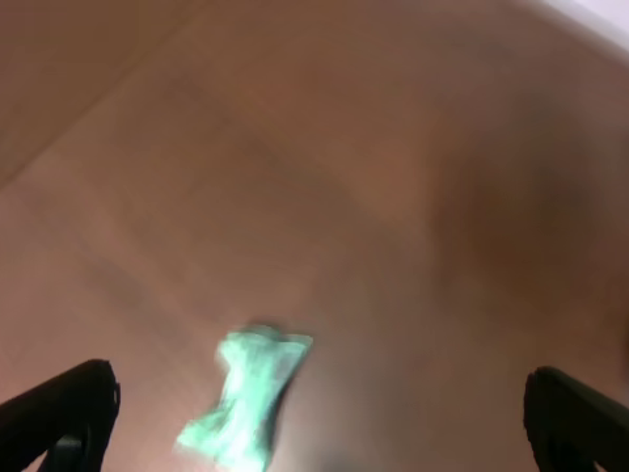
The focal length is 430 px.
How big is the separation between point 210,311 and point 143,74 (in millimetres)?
324

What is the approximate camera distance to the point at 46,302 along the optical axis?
1.571 ft

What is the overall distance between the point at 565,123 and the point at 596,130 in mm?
33

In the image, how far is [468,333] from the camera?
418mm

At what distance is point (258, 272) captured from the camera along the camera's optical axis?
460 millimetres

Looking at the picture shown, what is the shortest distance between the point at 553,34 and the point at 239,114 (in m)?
0.388

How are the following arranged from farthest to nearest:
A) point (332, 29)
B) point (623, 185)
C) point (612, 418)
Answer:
1. point (332, 29)
2. point (623, 185)
3. point (612, 418)

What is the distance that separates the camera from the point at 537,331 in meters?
0.411

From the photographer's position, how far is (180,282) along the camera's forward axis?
467 millimetres

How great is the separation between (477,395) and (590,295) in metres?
0.150

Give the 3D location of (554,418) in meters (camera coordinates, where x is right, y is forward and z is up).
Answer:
(0.047, 0.081, -0.036)

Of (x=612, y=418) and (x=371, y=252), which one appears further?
(x=371, y=252)

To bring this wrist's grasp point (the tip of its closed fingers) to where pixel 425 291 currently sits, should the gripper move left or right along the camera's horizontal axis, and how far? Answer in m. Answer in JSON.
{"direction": "right", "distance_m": 0.113}

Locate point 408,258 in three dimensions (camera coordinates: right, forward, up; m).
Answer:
(0.098, 0.445, -0.024)

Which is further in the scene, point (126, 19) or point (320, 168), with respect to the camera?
point (126, 19)

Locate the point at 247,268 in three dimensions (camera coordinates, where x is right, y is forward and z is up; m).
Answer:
(-0.073, 0.462, -0.035)

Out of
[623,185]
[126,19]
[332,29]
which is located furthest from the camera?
[126,19]

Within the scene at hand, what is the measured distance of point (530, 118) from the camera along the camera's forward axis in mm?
473

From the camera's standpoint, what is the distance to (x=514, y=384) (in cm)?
40.0

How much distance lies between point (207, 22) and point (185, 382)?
44.8cm

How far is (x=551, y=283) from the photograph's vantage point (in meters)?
0.421

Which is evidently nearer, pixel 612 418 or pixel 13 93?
pixel 612 418

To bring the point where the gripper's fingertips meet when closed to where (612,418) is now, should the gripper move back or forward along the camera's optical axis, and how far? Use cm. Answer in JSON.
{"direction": "back", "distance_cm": 2.9}

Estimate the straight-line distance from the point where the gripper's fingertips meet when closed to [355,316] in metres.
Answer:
0.346

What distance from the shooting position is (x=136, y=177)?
50.9 cm

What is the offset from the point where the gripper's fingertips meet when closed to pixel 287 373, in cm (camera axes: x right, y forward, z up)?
(-2.8, 33.2, -10.4)

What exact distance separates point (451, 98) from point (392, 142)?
0.287 feet
